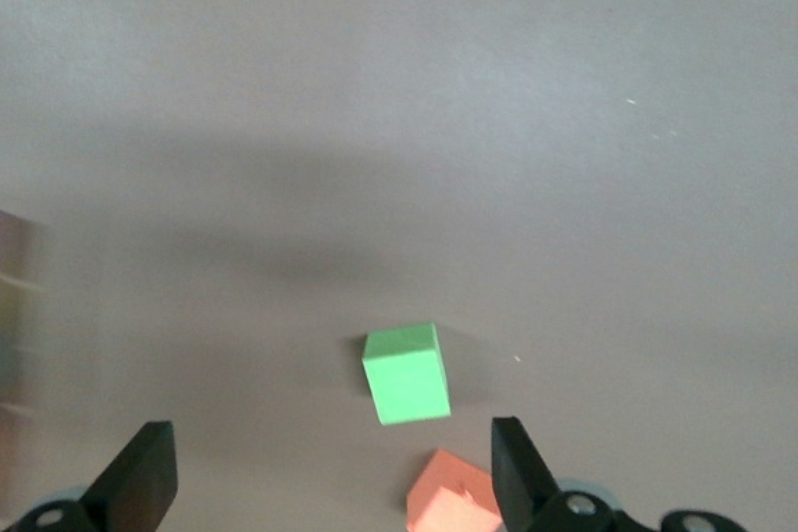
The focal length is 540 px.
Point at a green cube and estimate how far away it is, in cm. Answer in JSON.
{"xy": [402, 356], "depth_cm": 43.4}
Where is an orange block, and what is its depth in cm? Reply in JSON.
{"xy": [455, 518], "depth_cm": 45.9}
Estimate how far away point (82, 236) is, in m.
0.497
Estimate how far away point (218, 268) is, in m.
0.493
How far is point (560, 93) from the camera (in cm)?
44.0
